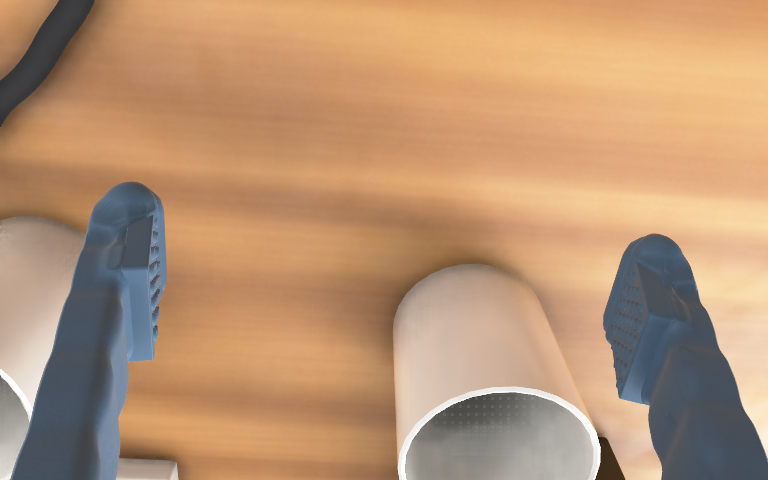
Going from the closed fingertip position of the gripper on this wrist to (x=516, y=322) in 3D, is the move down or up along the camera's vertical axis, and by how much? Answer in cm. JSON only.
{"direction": "down", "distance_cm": 2.6}

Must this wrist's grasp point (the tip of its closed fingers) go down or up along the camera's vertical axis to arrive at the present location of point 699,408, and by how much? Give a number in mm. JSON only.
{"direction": "down", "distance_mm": 26}

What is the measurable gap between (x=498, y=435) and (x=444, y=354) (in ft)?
0.233

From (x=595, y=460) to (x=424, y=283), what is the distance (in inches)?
3.87

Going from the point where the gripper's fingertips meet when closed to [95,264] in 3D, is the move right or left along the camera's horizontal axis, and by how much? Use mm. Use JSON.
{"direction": "left", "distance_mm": 65}

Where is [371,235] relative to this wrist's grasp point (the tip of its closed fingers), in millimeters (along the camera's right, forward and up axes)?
(-8, 90, 7)

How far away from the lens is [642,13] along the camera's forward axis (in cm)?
22.8

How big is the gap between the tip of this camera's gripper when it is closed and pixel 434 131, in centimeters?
8.7

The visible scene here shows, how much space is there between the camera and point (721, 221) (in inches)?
10.46

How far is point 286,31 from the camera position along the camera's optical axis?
0.229 metres

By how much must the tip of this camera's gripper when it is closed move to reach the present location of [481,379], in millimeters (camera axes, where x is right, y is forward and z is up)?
(29, 28, -41)

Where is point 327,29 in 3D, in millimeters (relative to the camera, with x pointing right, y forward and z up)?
(-21, 229, 77)

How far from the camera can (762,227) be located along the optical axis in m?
0.267

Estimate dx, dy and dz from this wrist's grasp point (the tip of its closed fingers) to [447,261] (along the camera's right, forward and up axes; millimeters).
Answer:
(25, 96, -4)

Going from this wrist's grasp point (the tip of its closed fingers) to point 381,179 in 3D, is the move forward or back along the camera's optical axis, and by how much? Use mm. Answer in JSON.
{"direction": "forward", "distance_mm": 79}

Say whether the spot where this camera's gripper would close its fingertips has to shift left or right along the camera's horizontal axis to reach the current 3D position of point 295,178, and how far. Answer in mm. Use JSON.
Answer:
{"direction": "left", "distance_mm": 39}

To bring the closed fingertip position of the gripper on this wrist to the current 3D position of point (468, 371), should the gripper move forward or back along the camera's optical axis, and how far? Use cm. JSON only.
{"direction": "forward", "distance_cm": 3.3}

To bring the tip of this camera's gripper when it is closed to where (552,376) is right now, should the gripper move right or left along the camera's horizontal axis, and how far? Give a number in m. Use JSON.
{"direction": "right", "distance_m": 0.055}

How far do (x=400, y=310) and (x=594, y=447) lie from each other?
100mm

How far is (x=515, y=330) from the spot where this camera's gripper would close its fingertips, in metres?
0.076
